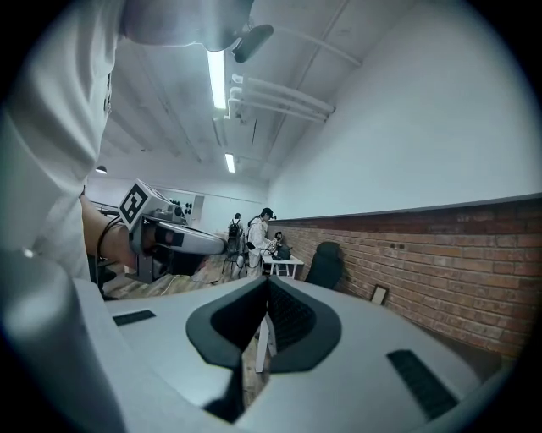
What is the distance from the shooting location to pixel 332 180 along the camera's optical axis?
4.377 ft

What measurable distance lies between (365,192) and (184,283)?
9.993 feet

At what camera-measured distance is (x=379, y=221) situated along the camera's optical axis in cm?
84.5

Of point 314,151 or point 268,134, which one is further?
point 268,134

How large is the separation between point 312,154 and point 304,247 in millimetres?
1514

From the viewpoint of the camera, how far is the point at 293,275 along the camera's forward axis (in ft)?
6.40

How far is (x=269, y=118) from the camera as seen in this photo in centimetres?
214.7

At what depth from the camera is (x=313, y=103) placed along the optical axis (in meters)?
1.29

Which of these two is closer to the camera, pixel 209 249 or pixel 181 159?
pixel 209 249

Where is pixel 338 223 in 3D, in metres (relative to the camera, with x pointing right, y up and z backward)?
(0.762, -0.112, -1.348)

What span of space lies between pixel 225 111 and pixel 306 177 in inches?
66.80

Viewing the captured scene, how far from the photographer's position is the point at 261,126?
2.38 m

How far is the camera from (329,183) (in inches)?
54.90

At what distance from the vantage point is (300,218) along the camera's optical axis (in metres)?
2.07

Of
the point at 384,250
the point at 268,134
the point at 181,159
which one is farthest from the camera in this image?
the point at 181,159

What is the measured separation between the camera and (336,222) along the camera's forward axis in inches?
54.30

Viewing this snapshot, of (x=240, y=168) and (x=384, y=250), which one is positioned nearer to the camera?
(x=384, y=250)

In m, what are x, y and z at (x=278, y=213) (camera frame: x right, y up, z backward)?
(0.186, 0.008, -3.409)

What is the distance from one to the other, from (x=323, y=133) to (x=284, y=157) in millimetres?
1973

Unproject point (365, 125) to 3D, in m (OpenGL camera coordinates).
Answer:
(0.850, 0.799, -0.855)

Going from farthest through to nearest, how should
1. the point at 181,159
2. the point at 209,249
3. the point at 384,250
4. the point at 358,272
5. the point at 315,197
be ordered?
the point at 181,159
the point at 315,197
the point at 358,272
the point at 384,250
the point at 209,249

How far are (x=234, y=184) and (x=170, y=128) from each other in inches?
113.23

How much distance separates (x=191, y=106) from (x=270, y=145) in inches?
79.32
